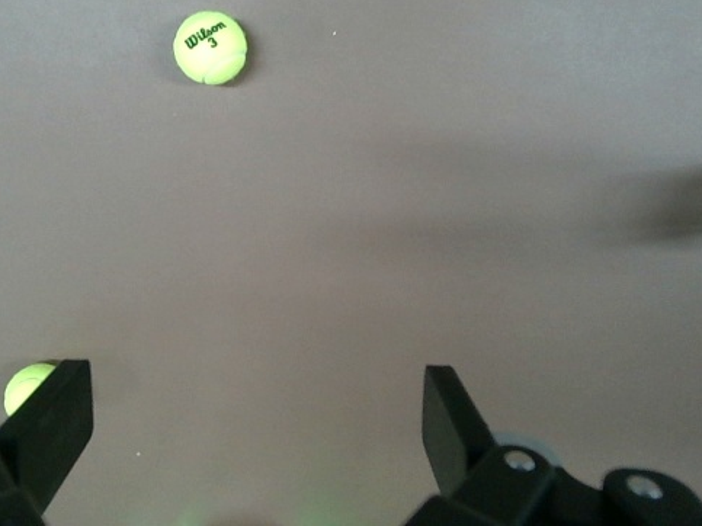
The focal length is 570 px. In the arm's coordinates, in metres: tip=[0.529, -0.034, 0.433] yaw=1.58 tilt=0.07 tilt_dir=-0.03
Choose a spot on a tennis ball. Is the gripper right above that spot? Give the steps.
Tennis ball: pixel (210, 45)
Going straight down, the gripper lands at: (285, 177)
Offset right in the image: about -0.065 m
Offset up in the image: about 0.133 m
Image right, in the arm's axes = (cos(yaw), sin(yaw)) = (cos(1.58), sin(1.58)) = (-0.009, 1.000)
Image up, in the arm's axes = (-sin(yaw), cos(yaw)) = (-1.000, -0.009)
Move = offset right * image right + offset up * image up = -0.065 * (-0.009, 1.000) + 0.133 * (-1.000, -0.009) = (-0.132, -0.066) m
New position = tip + move = (0.529, -0.034) + (-0.132, -0.066) = (0.397, -0.100) m
Distance to move = sqrt((-0.132)^2 + (-0.066)^2) = 0.148 m
Lined up (within 0.02 m)? 0.148 >= 0.02, so no
